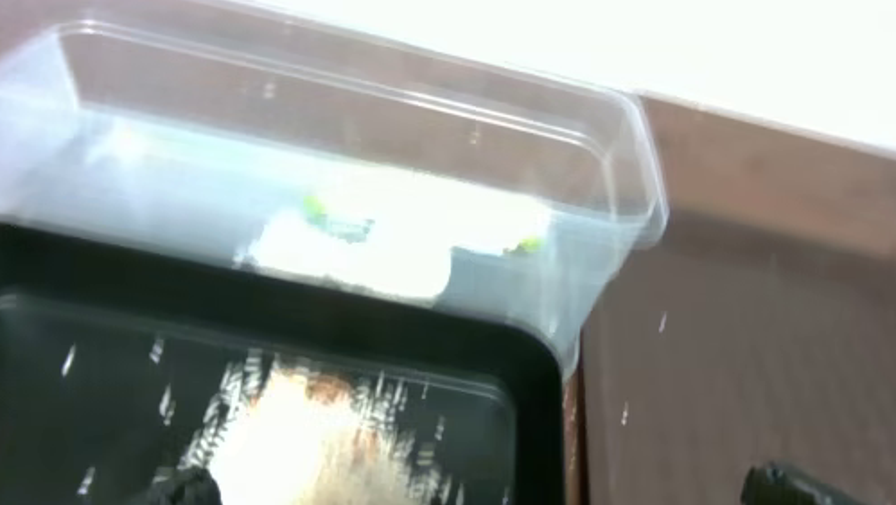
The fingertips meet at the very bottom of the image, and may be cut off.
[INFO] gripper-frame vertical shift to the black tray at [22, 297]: 5 cm down
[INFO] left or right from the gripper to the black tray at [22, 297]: Left
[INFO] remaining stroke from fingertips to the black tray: 17 cm
